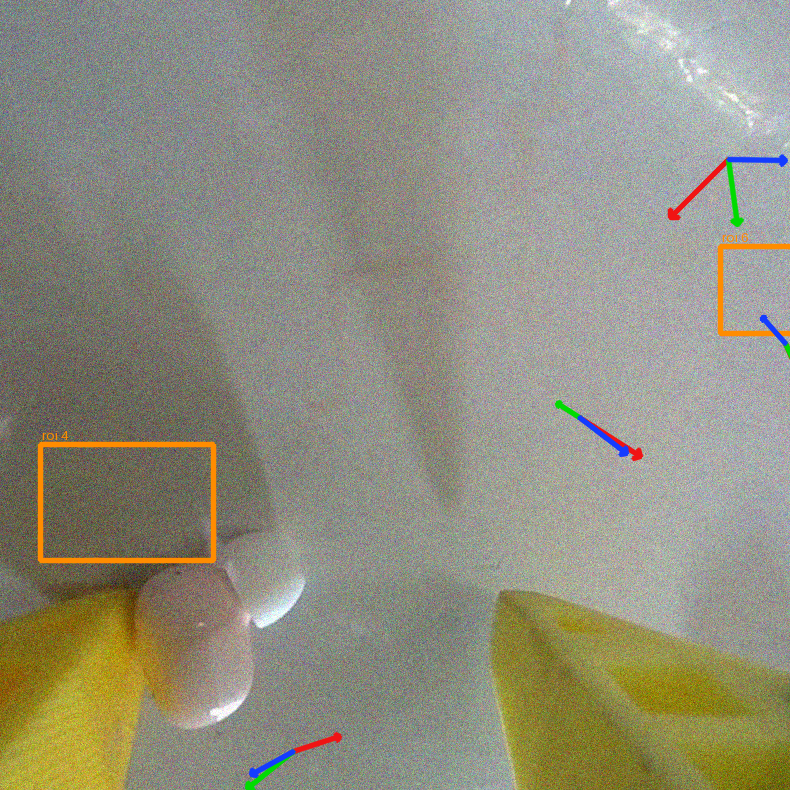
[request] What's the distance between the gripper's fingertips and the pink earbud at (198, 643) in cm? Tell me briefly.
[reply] Roughly 1.9 cm.
